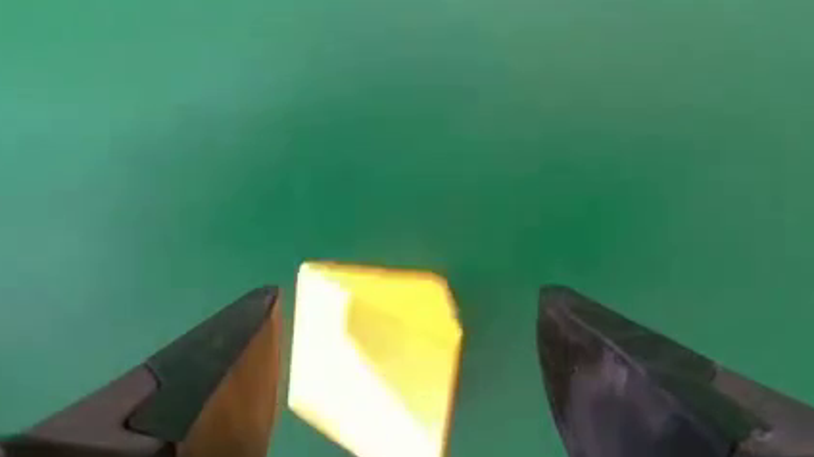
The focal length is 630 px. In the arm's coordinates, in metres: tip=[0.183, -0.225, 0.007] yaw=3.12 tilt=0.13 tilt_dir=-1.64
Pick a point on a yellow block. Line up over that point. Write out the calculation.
Yellow block: at (375, 371)
Going straight down, the gripper lands at: (416, 317)
Gap right in the picture ≈ -0.007 m
Gap up in the picture ≈ -0.008 m
Picture right, in the arm's axes = (cos(yaw), sin(yaw)) = (cos(3.12), sin(3.12)) = (-1.000, 0.022)
Picture up, in the arm's axes = (-sin(yaw), cos(yaw)) = (-0.022, -1.000)
Move = gap right * picture right + gap up * picture up = -0.007 * (-1.000, 0.022) + (-0.008) * (-0.022, -1.000) = (0.007, 0.008) m
New position = tip + move = (0.183, -0.225) + (0.007, 0.008) = (0.190, -0.217) m
Length of the move = sqrt(0.007^2 + 0.008^2) = 0.011 m
Lined up to begin with (within 0.02 m)? 0.011 < 0.02, so yes
